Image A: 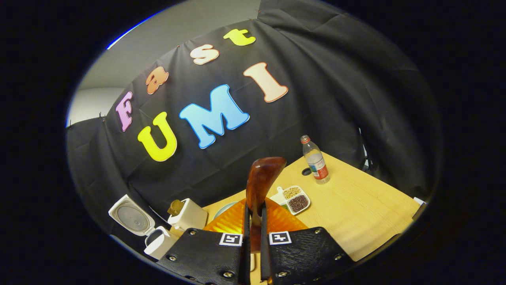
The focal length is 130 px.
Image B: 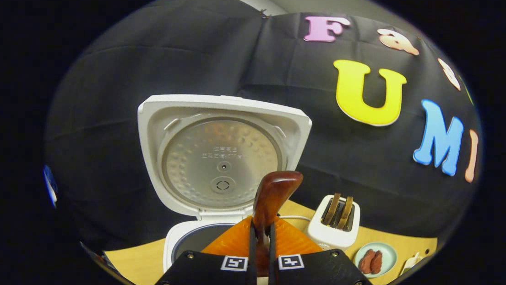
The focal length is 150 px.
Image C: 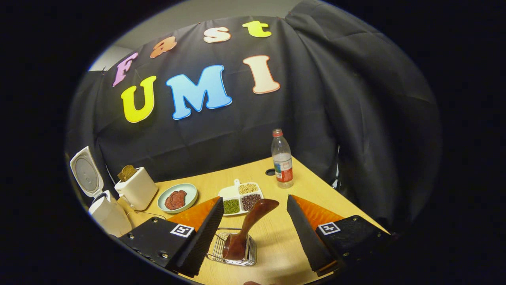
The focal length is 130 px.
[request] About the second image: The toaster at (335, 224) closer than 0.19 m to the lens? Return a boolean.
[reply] false
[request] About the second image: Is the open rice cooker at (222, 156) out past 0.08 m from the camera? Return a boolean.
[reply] true
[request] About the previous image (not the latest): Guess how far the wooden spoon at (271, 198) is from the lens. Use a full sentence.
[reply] The range from the camera to the wooden spoon at (271, 198) is 0.092 m.
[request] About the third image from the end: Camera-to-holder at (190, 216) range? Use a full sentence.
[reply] As far as I can tell, the holder at (190, 216) is 0.467 m from the camera.
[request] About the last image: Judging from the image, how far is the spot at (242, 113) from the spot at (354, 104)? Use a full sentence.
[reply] From the spot at (242, 113) to the spot at (354, 104) it is 0.613 m.
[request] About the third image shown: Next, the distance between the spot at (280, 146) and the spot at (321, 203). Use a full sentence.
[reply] In the real scene, the spot at (280, 146) and the spot at (321, 203) are separated by 0.231 m, point to point.
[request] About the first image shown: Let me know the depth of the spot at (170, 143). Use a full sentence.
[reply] As far as I can tell, the spot at (170, 143) is 0.709 m from the camera.
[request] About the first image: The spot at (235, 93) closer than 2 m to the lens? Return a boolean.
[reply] true
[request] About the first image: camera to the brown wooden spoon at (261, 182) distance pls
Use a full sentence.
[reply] As far as I can tell, the brown wooden spoon at (261, 182) is 0.094 m from the camera.
